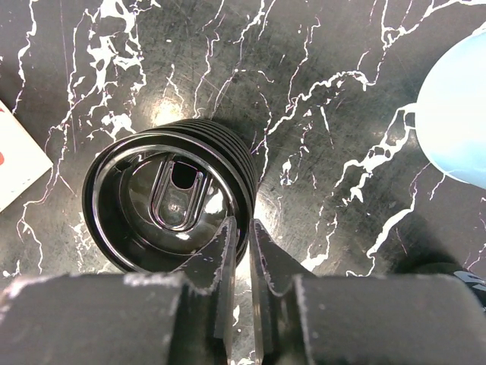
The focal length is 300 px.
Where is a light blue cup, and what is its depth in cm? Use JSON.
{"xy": [451, 102], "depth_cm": 17.0}
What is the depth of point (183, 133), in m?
0.14
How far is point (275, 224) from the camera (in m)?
0.24
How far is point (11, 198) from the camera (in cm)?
25.3
